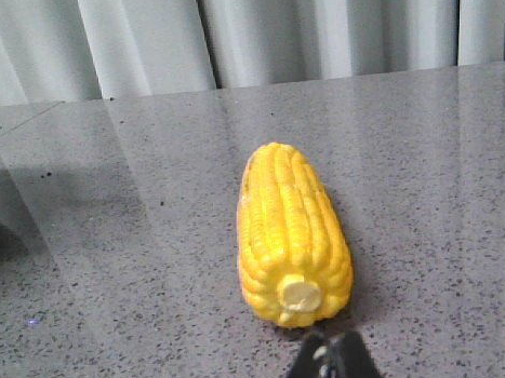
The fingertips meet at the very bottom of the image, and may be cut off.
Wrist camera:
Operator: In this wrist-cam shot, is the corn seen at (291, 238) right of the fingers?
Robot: No
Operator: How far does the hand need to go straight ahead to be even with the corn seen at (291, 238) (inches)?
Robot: 4.2
